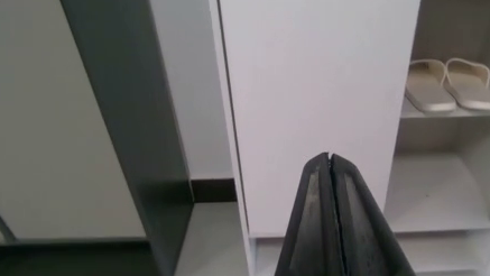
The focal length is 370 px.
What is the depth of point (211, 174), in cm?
88.4
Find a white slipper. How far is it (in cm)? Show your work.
Position in the image: (467, 74)
Edges: (445, 84), (488, 84)
Size in the image = 488 - 445 = 43 px
Physical size ≈ 7.6 cm
Distance from the camera = focal length * physical size / size in the image = 370 * 7.6 / 43 = 65.4 cm
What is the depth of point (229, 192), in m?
0.91
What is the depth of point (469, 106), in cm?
57.9
